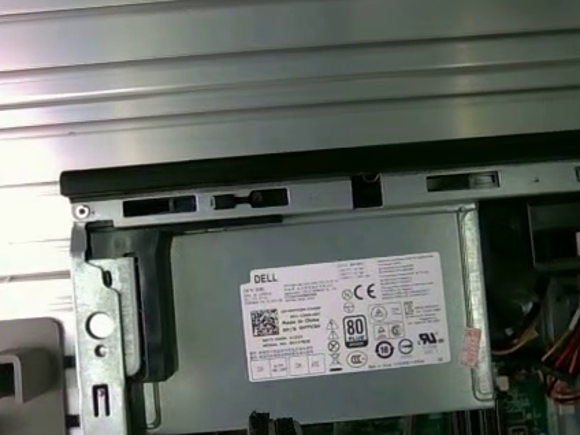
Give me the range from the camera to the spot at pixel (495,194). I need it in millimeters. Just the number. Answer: 207
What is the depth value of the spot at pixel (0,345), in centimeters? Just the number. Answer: 34.2
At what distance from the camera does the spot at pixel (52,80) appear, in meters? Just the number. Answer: 0.371
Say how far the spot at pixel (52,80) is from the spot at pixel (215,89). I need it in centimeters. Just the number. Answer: 11.3
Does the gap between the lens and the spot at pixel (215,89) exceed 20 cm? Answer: Yes
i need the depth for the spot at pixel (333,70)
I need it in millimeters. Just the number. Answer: 382
